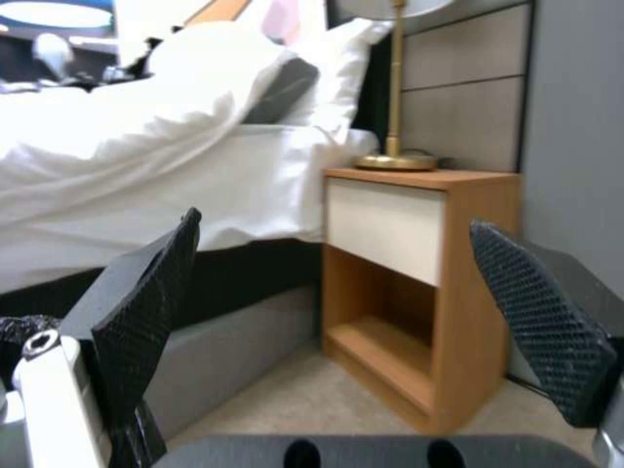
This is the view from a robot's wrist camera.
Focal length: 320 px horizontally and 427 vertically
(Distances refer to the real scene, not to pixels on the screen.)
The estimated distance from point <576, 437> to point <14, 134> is 1.14 m.
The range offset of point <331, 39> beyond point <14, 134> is 0.56 m.
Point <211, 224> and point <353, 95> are 0.56 m apart.
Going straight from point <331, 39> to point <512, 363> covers 0.90 m.
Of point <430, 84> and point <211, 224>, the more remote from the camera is point <430, 84>.
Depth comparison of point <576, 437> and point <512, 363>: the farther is point <512, 363>.
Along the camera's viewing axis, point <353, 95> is 0.99 m out.
